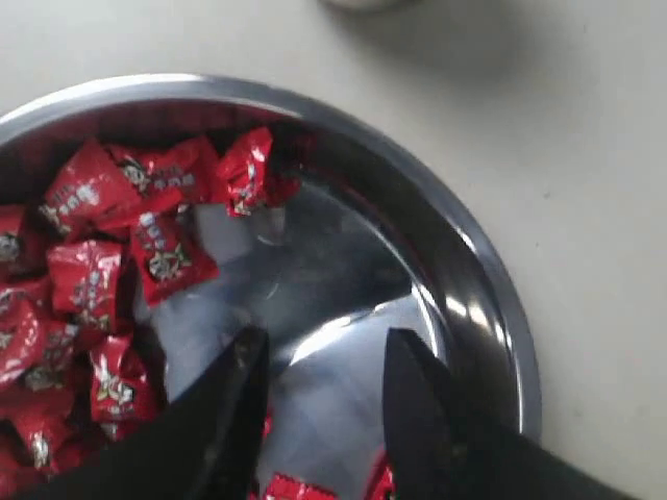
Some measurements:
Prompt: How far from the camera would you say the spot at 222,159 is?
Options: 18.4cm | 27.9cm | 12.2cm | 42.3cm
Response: 18.4cm

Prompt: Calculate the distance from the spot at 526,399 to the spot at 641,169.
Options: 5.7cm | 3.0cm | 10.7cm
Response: 10.7cm

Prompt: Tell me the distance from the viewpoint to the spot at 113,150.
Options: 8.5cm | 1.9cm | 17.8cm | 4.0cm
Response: 17.8cm

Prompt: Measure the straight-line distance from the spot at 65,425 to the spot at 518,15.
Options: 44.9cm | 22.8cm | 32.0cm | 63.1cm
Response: 22.8cm

